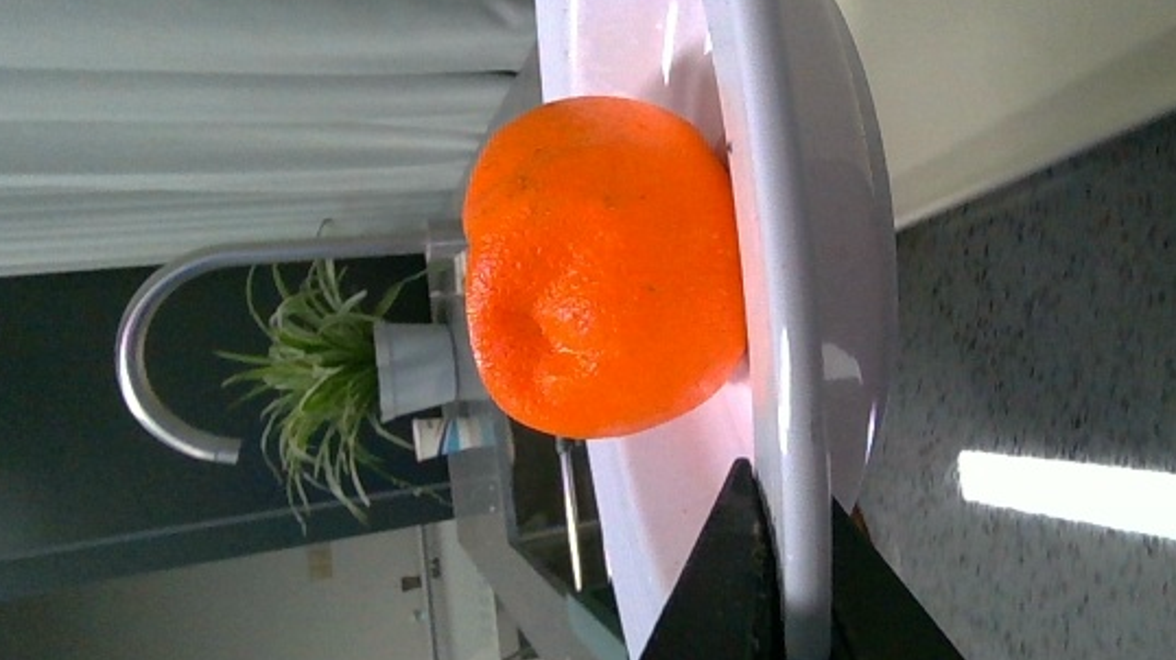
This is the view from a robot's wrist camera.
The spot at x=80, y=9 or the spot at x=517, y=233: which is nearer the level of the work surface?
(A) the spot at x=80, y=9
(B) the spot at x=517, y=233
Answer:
B
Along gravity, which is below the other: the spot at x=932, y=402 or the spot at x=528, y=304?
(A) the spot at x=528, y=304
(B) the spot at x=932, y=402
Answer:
B
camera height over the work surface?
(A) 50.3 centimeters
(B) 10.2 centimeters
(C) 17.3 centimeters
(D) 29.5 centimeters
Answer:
C
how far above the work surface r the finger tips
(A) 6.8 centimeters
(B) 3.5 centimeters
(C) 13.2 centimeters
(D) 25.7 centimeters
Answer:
C
